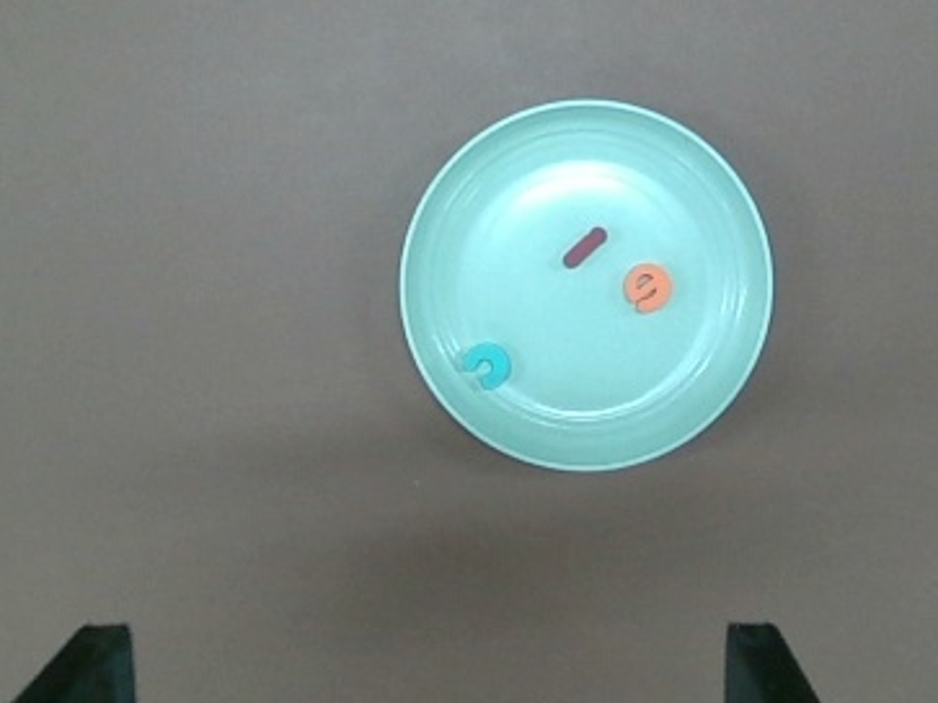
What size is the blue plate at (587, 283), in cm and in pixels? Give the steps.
True size ~ 19.6 cm
Opposite edges: (401, 285), (771, 285)
Size in the image = 771 - 401 = 370 px
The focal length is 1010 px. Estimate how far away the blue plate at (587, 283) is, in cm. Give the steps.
Distance from the camera = focal length * true size / size in the image = 1010 * 19.6 / 370 = 53.5 cm
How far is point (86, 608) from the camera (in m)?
0.566
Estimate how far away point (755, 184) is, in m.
0.553
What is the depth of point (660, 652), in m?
0.568
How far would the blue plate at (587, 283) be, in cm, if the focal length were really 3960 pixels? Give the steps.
Distance from the camera = focal length * true size / size in the image = 3960 * 19.6 / 370 = 209.8 cm
